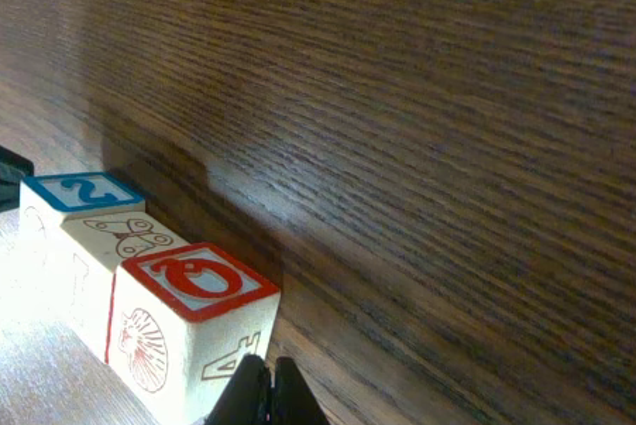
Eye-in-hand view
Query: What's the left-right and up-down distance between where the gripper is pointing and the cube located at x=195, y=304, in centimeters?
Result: 1.6 cm left and 0.9 cm up to line up with the cube located at x=195, y=304.
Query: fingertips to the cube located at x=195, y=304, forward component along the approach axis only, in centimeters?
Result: About 1.3 cm along the axis.
